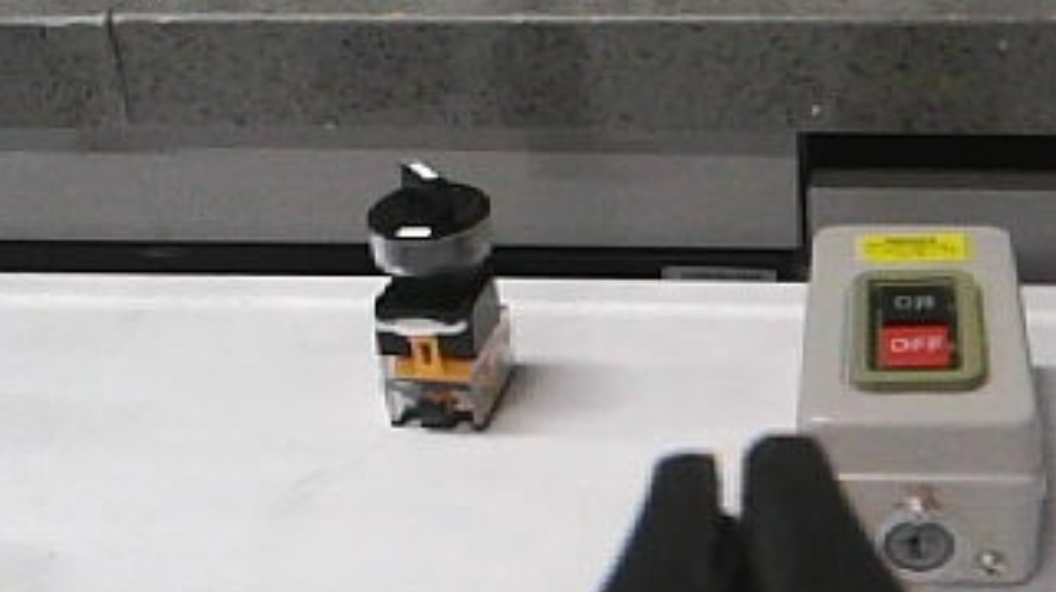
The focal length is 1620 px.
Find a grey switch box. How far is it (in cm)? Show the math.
Location: (919, 402)
Opposite edges: (801, 404), (1034, 404)
Size in the image = 1034 - 801 = 233 px
Actual size: about 5.5 cm
Depth = focal length * actual size / size in the image = 1620 * 5.5 / 233 = 38.2 cm
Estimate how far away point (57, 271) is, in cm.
57.5
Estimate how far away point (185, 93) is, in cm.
52.7
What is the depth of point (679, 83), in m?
0.506
